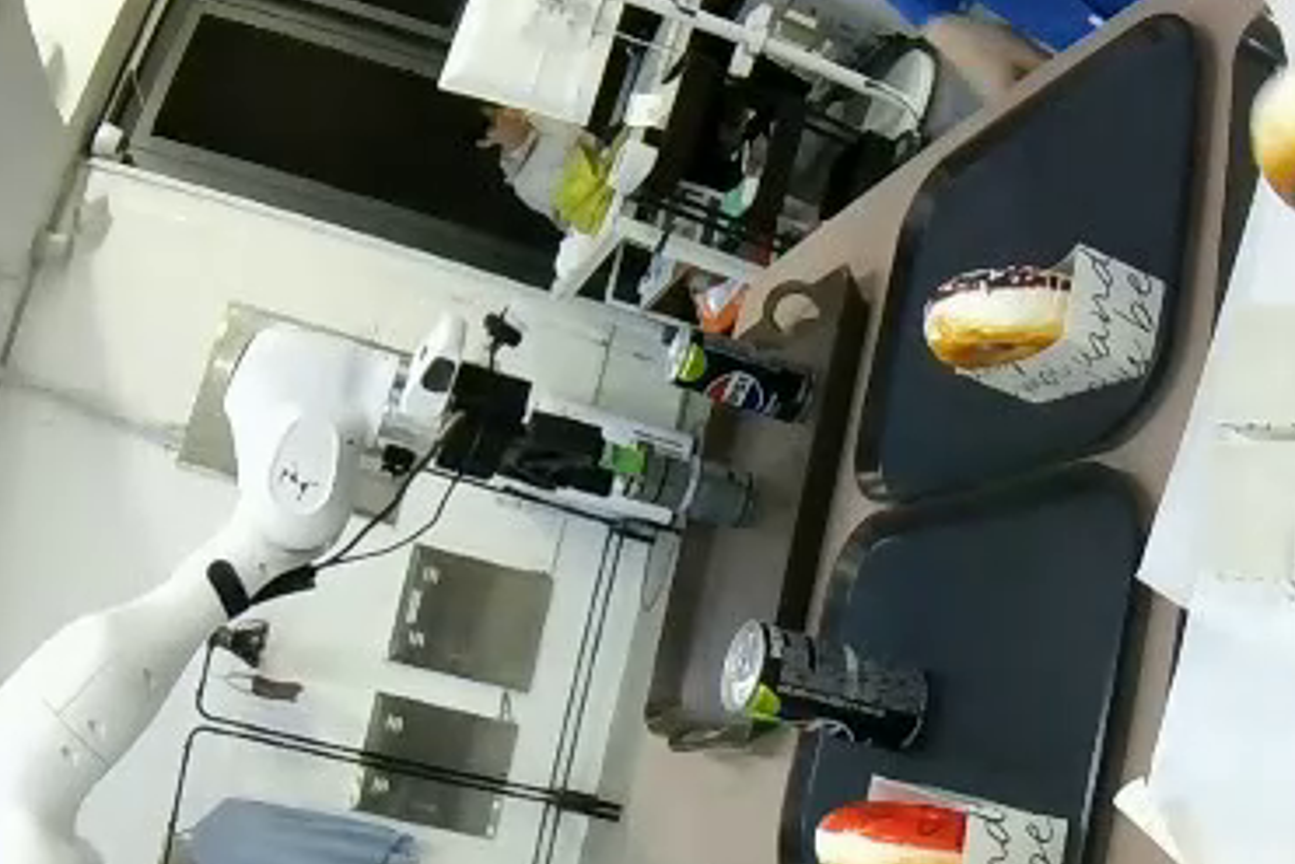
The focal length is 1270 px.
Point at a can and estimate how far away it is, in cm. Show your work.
Location: (803, 680)
Edges: (725, 660), (920, 716)
Size in pixels = sqrt((920 - 725)**2 + (716 - 660)**2) = 203 px
Real size ~ 11.9 cm
Distance = focal length * real size / size in pixels = 1270 * 11.9 / 203 = 74.4 cm
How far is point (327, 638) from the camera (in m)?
4.075
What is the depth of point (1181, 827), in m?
0.466
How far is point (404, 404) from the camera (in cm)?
94.9
